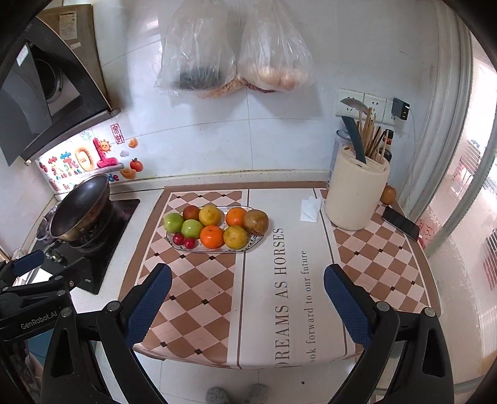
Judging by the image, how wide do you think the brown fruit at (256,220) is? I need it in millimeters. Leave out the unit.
61
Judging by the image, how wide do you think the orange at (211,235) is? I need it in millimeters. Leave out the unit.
59
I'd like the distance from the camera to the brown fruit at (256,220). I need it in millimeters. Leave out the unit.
460
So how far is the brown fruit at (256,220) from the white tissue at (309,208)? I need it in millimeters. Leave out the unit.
189
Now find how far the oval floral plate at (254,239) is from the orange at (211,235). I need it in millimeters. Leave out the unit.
113
